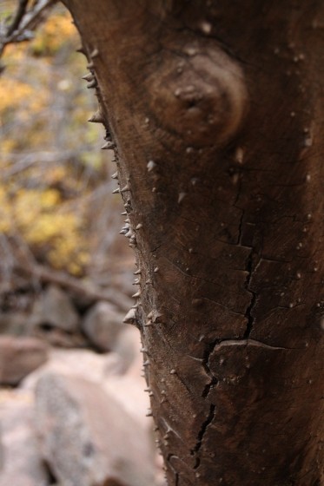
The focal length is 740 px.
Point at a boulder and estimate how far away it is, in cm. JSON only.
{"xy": [90, 436], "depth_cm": 298.2}
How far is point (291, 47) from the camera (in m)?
1.427
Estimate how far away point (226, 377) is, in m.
1.595
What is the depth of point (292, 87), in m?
1.440
